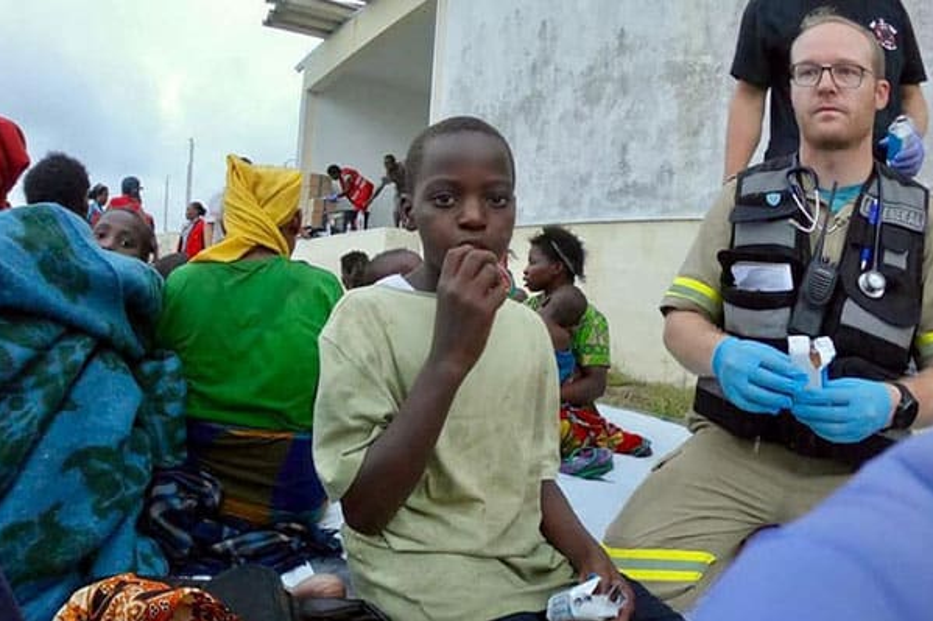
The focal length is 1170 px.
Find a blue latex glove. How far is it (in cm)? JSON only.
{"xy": [756, 375], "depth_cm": 200.6}
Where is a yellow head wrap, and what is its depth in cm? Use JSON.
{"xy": [254, 210], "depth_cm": 266.0}
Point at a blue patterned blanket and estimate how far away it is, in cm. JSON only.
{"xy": [47, 394], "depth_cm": 200.3}
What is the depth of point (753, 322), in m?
2.187
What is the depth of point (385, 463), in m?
1.745
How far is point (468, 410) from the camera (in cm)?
189.6
